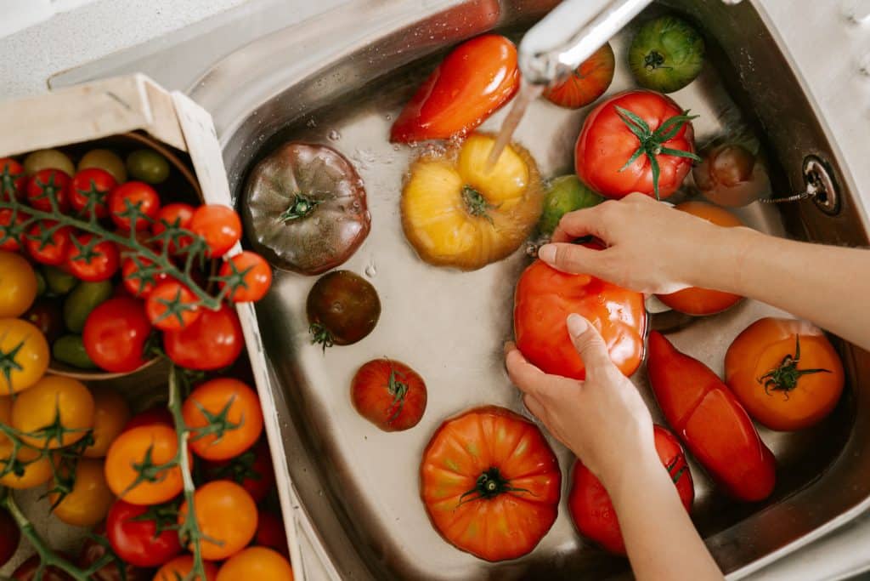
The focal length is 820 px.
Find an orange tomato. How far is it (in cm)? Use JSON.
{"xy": [785, 373], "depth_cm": 53.6}
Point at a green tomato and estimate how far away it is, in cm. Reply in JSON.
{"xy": [666, 54], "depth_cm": 55.6}
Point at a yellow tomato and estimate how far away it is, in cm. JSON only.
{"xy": [471, 204], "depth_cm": 54.9}
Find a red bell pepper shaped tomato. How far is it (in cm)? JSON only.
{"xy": [711, 423], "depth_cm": 54.4}
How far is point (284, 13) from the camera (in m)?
0.497
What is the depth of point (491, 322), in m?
0.592
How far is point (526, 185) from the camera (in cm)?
56.4
